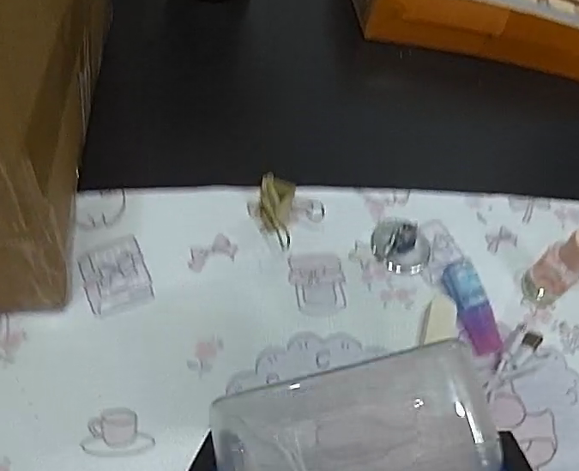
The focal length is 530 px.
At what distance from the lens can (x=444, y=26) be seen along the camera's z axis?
17.23 inches

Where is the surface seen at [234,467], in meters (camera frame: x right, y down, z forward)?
(-0.011, 0.044, 0.093)

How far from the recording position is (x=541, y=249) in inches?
13.48

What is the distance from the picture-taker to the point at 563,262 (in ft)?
0.929

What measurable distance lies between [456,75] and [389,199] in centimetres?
17.8

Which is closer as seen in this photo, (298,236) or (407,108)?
(298,236)

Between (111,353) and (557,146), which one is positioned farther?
(557,146)

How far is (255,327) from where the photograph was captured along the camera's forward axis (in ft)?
0.907

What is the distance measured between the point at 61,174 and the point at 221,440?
195 millimetres

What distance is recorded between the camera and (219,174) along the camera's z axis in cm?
33.1

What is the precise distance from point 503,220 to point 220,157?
0.199 meters

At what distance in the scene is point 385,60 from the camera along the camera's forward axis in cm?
43.3

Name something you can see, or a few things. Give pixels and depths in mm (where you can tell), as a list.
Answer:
- clear plastic container (353,431)
- orange box (495,5): 416 mm

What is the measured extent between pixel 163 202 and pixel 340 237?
4.32 inches

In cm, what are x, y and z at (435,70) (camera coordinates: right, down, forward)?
(12.4, -14.9, 43.9)

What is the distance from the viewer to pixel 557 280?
0.954 feet

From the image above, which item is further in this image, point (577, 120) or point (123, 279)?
point (577, 120)

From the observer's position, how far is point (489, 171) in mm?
378
